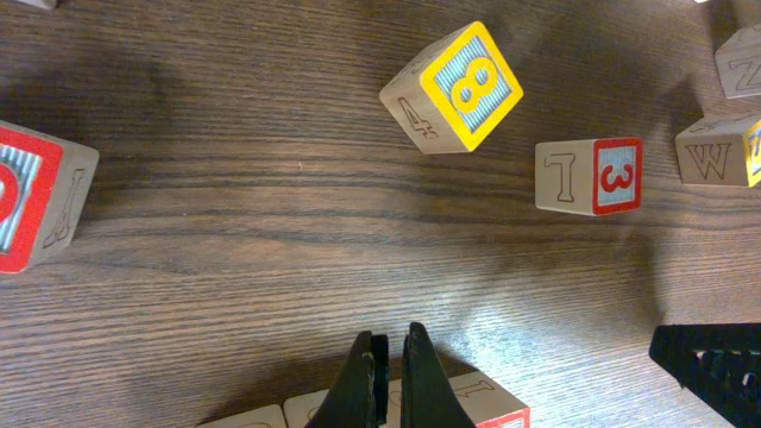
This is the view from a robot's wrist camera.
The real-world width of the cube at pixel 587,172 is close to 2.9 cm.
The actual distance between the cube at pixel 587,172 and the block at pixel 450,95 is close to 7.1 cm.
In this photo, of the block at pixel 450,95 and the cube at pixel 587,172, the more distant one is the cube.
